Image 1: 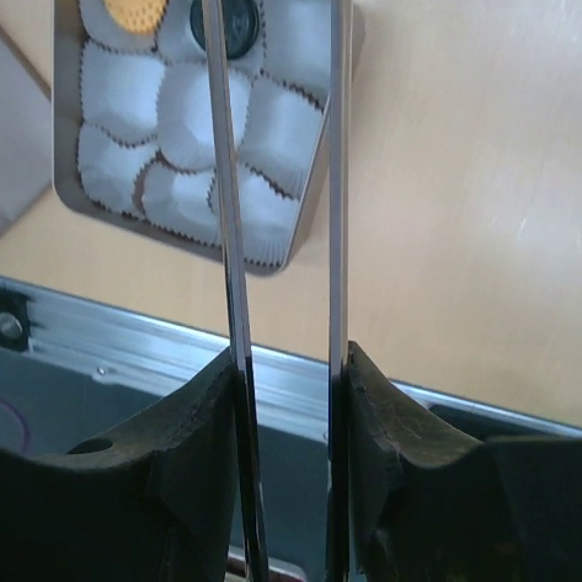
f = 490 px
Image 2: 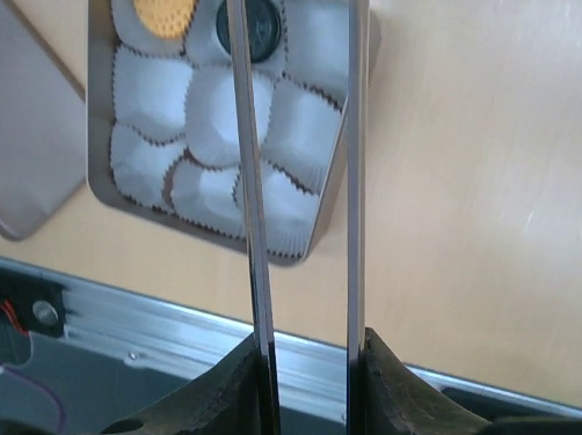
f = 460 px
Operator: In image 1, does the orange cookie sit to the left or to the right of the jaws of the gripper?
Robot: left
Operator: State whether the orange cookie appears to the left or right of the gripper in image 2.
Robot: left
